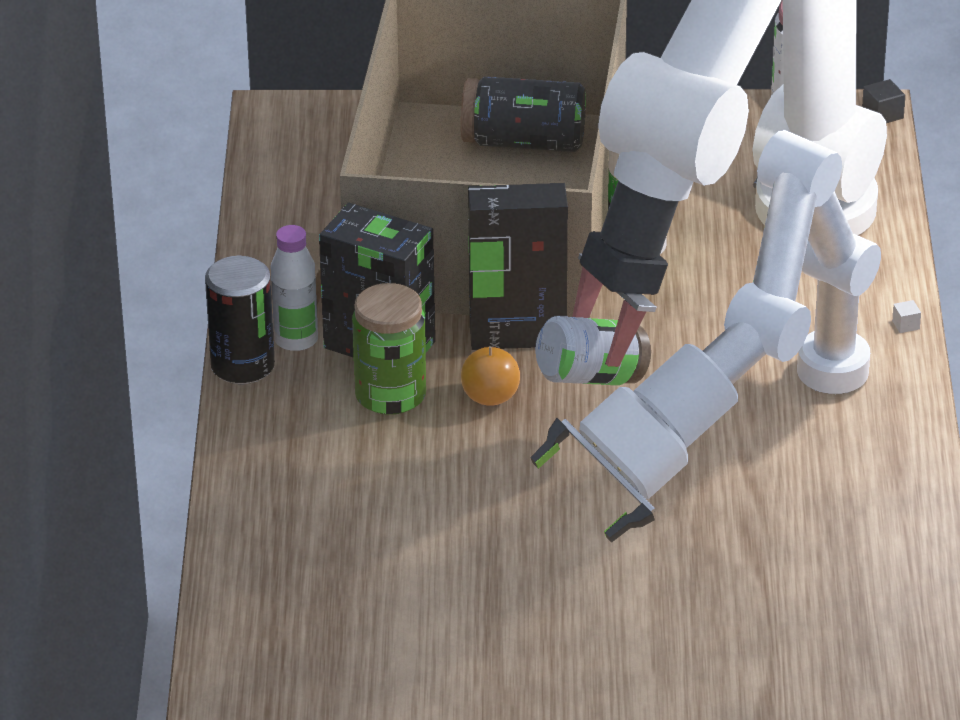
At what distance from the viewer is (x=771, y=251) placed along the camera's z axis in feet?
11.51

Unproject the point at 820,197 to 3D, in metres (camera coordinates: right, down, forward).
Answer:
(0.327, -0.156, 3.561)

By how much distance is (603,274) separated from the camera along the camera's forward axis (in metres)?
3.61

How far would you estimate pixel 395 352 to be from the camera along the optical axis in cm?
371.3

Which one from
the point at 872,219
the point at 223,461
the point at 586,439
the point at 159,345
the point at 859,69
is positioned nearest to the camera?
the point at 586,439

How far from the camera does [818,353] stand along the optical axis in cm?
378.4

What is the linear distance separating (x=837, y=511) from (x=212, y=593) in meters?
0.62

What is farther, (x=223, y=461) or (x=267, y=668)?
(x=223, y=461)

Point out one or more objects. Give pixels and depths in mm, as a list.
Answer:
- jar (588, 352): 3628 mm
- block (884, 100): 4140 mm

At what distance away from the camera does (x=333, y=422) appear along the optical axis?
3762 mm

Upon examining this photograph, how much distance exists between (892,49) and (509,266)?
209.0 centimetres

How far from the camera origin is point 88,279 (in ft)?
13.43

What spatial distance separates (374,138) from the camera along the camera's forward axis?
4013 mm

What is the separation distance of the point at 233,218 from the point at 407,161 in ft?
0.70

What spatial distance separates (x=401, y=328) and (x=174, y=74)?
208.4 cm

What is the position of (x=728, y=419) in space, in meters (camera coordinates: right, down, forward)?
(0.252, 0.060, 3.761)

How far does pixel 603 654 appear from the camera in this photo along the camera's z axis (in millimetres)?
3493

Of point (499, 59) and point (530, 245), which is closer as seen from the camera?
point (530, 245)
